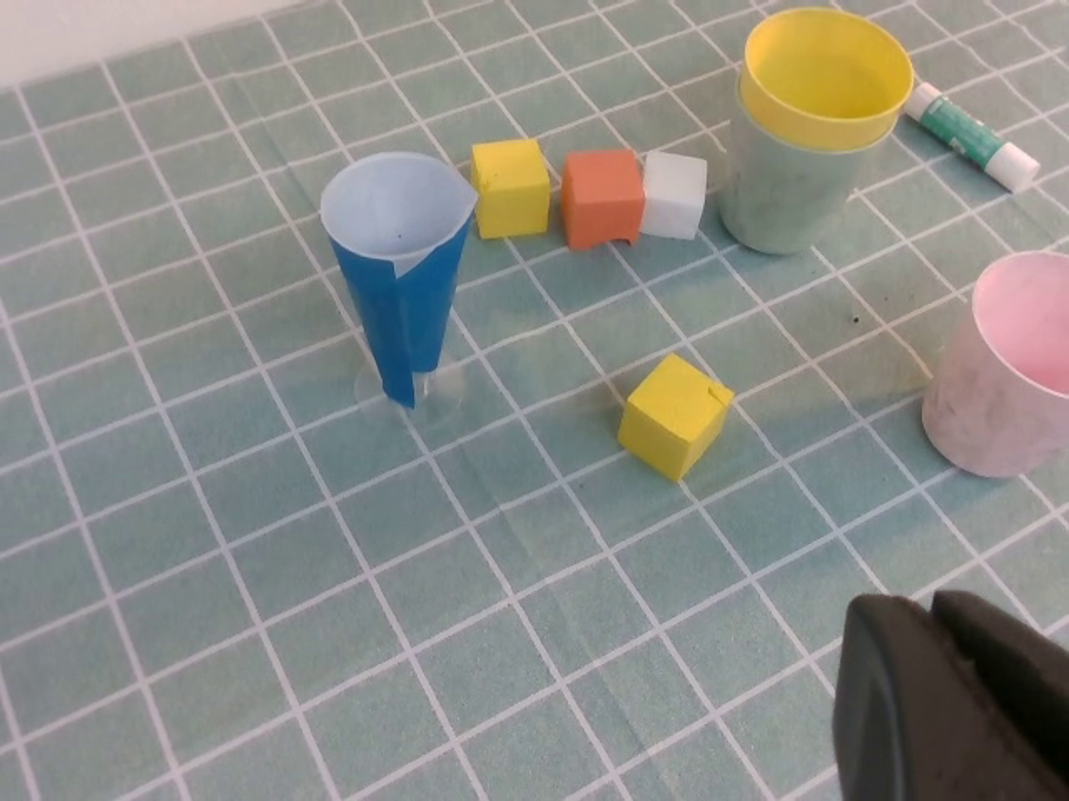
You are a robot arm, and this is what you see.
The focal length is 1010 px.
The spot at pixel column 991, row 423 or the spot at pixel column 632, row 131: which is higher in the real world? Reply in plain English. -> Of the spot at pixel column 991, row 423 and the spot at pixel column 632, row 131, the spot at pixel column 991, row 423 is higher.
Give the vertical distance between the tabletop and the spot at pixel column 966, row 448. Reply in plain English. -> The spot at pixel column 966, row 448 is 1.8 centimeters above the tabletop.
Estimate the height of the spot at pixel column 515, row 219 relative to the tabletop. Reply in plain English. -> The spot at pixel column 515, row 219 is 1.9 centimeters above the tabletop.
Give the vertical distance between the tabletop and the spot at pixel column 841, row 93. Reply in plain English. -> Measured up from the tabletop, the spot at pixel column 841, row 93 is at 7.5 centimeters.
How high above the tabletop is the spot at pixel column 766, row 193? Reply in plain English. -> Measured up from the tabletop, the spot at pixel column 766, row 193 is at 5.0 centimeters.
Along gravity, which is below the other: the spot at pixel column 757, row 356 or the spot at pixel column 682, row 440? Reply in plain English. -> Of the spot at pixel column 757, row 356 and the spot at pixel column 682, row 440, the spot at pixel column 757, row 356 is lower.
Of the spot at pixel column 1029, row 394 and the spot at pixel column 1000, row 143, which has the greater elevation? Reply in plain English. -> Of the spot at pixel column 1029, row 394 and the spot at pixel column 1000, row 143, the spot at pixel column 1029, row 394 is higher.
